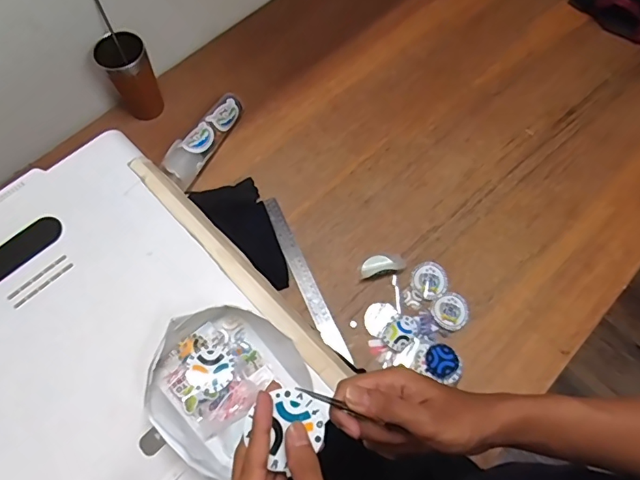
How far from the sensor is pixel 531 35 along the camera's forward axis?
0.997m

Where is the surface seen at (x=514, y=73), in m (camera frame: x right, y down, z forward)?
(0.395, -0.337, 0.952)

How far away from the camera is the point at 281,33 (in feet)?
3.106

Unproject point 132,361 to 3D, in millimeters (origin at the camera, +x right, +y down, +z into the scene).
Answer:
(-222, 144, 556)

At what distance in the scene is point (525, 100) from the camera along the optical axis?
928 mm

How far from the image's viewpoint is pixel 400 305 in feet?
2.479

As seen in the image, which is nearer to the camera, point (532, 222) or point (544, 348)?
point (544, 348)

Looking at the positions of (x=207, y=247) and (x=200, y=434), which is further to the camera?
(x=207, y=247)

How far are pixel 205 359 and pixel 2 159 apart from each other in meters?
0.677

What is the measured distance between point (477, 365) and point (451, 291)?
0.399 feet

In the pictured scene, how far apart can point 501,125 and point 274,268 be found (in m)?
0.514

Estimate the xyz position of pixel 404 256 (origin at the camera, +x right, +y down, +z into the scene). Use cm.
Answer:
(14.3, 2.8, 79.4)

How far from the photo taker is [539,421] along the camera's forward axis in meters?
0.376

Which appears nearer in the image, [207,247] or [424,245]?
[207,247]

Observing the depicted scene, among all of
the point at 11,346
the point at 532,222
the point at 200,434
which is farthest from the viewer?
the point at 532,222

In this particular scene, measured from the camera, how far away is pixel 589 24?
1008mm

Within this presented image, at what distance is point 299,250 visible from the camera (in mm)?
790

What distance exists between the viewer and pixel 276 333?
1.758 feet

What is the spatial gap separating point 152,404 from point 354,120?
63.5 centimetres

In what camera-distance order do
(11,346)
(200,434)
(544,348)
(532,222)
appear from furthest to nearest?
(532,222)
(544,348)
(11,346)
(200,434)

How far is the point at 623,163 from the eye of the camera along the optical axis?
871mm

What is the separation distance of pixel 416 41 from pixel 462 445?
834 mm

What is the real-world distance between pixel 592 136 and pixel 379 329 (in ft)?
1.834
